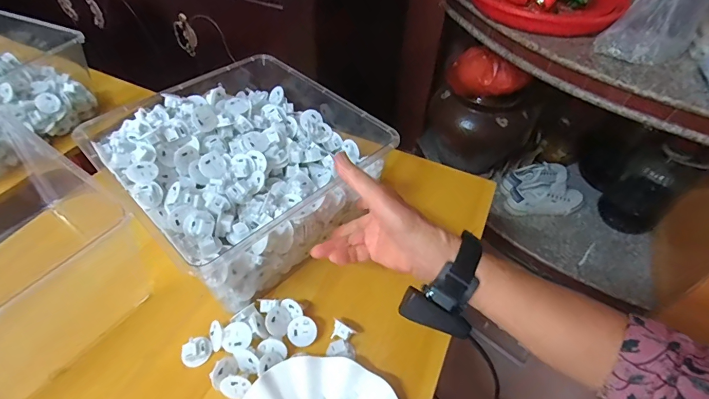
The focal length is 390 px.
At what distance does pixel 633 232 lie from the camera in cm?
113.8

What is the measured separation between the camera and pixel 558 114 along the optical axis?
1.243m

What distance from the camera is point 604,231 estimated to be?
1.168 metres

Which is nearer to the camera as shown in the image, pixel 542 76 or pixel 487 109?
pixel 542 76

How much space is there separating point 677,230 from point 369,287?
1.022 meters

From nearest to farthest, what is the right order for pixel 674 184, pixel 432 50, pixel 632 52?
pixel 632 52
pixel 674 184
pixel 432 50

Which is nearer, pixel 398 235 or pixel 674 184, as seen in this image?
pixel 398 235

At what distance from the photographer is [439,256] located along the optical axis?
0.369 m

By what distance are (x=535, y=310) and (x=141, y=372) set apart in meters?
0.434

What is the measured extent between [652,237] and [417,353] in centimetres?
101.1

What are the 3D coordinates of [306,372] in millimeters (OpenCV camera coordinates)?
(-51, 184, 413)

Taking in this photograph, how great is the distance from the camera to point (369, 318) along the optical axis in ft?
1.557

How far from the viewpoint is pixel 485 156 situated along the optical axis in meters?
1.223

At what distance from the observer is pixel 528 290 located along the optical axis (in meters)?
0.353

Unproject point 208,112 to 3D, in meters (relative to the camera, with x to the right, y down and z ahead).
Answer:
(-0.192, -0.115, 0.511)

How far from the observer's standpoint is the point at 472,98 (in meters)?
1.119

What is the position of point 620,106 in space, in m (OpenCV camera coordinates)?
(0.515, -0.181, 0.750)

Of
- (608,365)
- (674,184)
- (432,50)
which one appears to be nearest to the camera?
(608,365)

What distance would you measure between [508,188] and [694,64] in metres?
0.534

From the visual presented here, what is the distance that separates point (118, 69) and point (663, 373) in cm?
131.4

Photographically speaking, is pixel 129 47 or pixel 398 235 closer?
pixel 398 235

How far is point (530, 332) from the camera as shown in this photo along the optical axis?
13.82 inches

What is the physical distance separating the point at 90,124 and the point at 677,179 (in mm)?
1268
